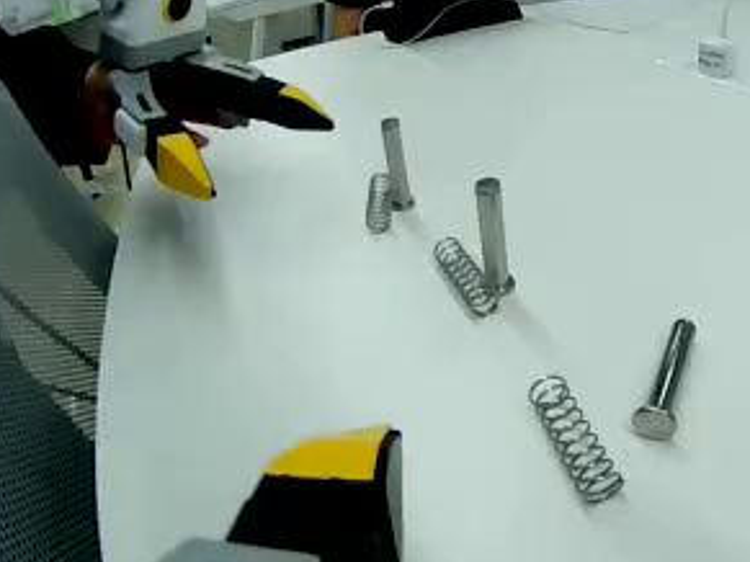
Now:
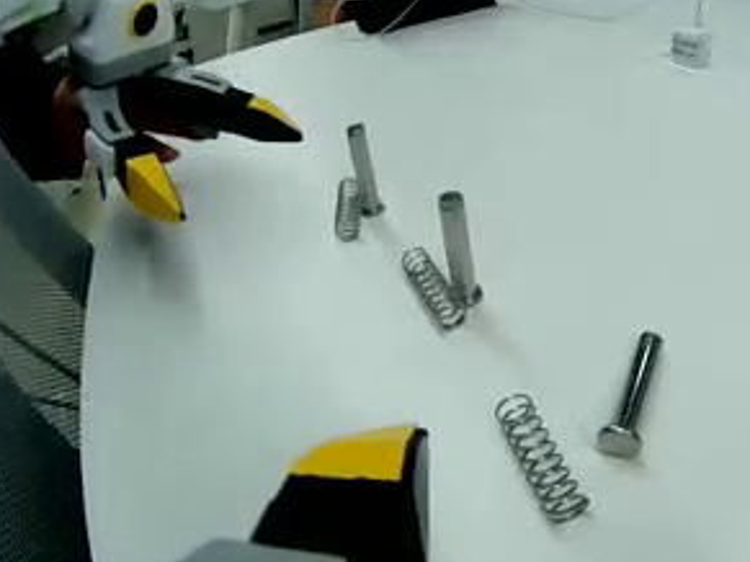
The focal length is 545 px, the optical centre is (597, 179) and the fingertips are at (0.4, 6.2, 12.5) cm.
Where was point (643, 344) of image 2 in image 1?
[676, 330]
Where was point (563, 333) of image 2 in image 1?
[596, 321]
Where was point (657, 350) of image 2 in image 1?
[690, 336]
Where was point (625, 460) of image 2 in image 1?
[658, 441]
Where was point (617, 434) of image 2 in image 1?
[652, 414]
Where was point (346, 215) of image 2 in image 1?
[378, 208]
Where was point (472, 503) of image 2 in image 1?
[501, 483]
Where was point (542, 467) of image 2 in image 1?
[576, 448]
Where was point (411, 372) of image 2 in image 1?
[441, 358]
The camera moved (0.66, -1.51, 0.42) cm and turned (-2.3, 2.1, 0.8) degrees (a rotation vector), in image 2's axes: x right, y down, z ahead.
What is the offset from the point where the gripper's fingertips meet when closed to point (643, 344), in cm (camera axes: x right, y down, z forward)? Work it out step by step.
In image 1: (676, 330)
Lens distortion: small
With the camera's turn undone = (676, 330) rotated by (2.3, -2.1, -0.8) degrees = (657, 305)
Disparity in y = 305 - 344 = -39 px
Pixels from centre = 305 - 179 = 126 px
Depth = (focal length · move down - pixels from centre · move ahead) / disparity = (545 · (-1.51) - 126 · 0.42) / (-39) = (-822.95 - 52.92) / (-39) = -875.87 / (-39) = 22.5 cm
Right of the camera ≈ 2.0 cm
Down from the camera ≈ 7.0 cm
From the fingertips = (right, down, depth) - fingertips = (2.0, 7.0, 22.5) - (0.4, 6.2, 12.5) = (1.6, 0.8, 10.0) cm
Between the fingers? no
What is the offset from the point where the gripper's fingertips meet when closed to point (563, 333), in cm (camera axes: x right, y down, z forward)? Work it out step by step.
In image 1: (596, 321)
Lens distortion: small
With the camera's turn undone = (596, 321) rotated by (2.3, -2.1, -0.8) degrees = (578, 298)
Disparity in y = 298 - 333 = -35 px
Pixels from centre = 298 - 179 = 119 px
Depth = (focal length · move down - pixels from centre · move ahead) / disparity = (545 · (-1.51) - 119 · 0.42) / (-35) = (-822.95 - 49.98) / (-35) = -872.93 / (-35) = 24.9 cm
Right of the camera ≈ -1.6 cm
Down from the camera ≈ 7.3 cm
From the fingertips = (right, down, depth) - fingertips = (-1.6, 7.3, 24.9) - (0.4, 6.2, 12.5) = (-2.0, 1.1, 12.4) cm
Between the fingers? no
